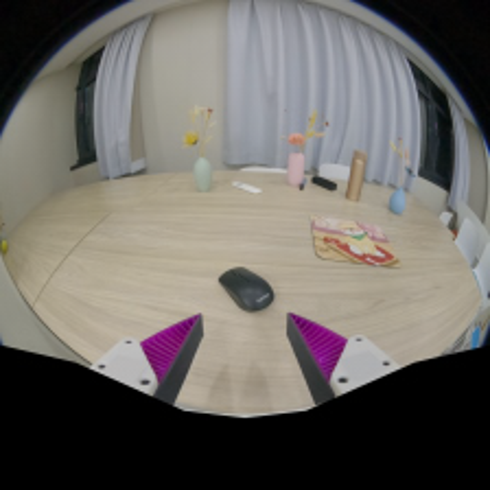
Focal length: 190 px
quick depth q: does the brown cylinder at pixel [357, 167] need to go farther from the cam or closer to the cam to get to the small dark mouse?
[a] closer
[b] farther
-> a
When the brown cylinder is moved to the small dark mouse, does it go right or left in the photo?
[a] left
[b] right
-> a
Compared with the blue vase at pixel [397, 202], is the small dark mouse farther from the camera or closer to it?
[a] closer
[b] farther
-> a
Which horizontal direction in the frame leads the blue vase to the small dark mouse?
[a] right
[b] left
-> b
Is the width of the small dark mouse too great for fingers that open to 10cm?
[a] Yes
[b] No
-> b
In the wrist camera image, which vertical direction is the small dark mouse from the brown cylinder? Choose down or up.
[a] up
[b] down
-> b
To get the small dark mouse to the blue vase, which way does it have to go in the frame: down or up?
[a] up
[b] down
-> a
